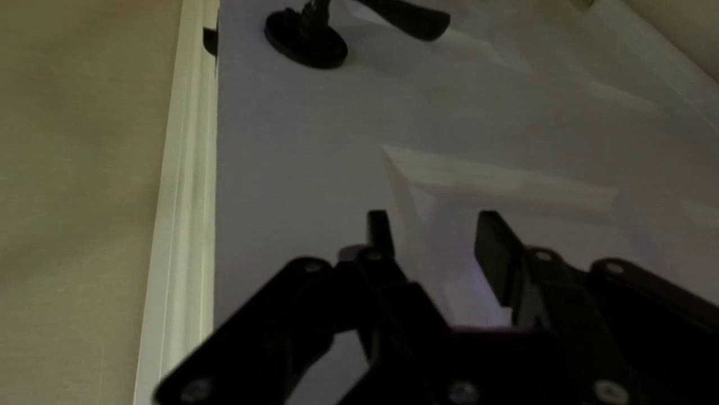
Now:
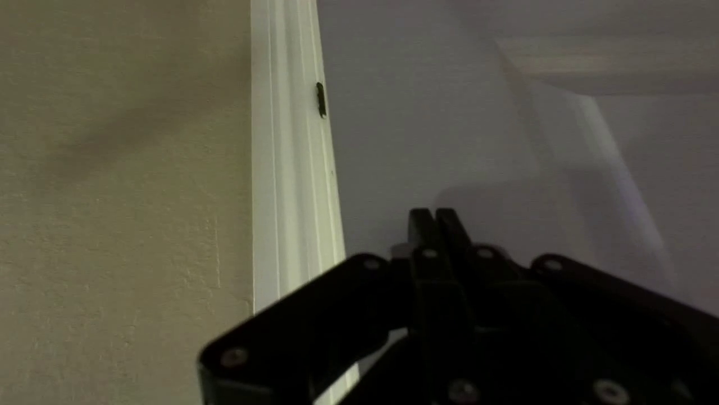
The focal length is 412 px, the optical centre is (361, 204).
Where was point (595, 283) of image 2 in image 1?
on the gripper
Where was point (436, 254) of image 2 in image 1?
on the gripper
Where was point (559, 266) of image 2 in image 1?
on the gripper
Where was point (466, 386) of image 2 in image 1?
on the gripper
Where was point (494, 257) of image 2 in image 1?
on the gripper
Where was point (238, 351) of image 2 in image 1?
on the gripper
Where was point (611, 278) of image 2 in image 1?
on the gripper
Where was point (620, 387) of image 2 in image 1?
on the gripper
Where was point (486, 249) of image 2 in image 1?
on the gripper
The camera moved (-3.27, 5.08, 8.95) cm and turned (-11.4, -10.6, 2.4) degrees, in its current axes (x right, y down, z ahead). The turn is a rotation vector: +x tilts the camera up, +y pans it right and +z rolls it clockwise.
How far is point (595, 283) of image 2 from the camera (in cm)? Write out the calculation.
Same point in image 1: it moves with the camera, so can't triangulate
Depth by eye ≈ 11.3 cm
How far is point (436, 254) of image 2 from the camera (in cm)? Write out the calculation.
Same point in image 1: it moves with the camera, so can't triangulate
Depth by eye ≈ 13.1 cm
